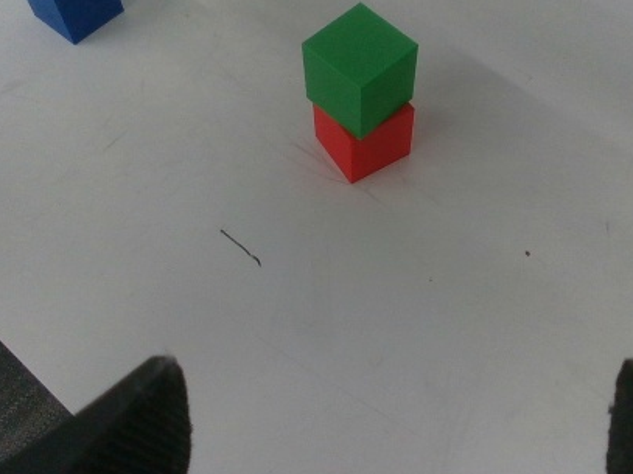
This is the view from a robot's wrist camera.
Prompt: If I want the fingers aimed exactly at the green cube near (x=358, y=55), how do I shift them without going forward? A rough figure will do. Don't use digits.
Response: left by ten millimetres, up by twenty-two millimetres

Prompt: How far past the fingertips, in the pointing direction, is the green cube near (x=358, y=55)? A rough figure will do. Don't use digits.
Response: three hundred sixteen millimetres

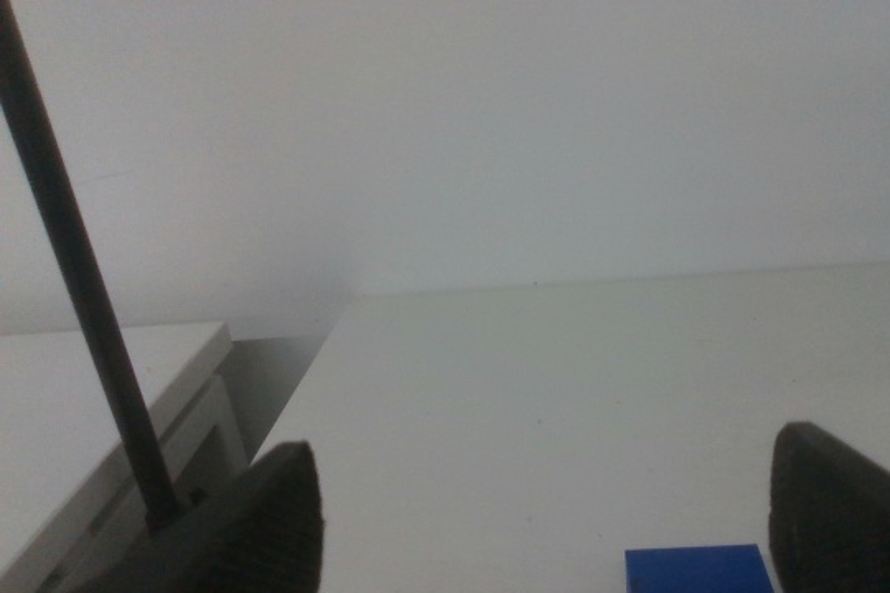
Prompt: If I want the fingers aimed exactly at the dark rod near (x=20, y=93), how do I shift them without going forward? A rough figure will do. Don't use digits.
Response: left by two hundred forty-five millimetres, up by twenty-nine millimetres

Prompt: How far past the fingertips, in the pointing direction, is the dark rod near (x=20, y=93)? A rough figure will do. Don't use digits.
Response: two hundred seventy-two millimetres

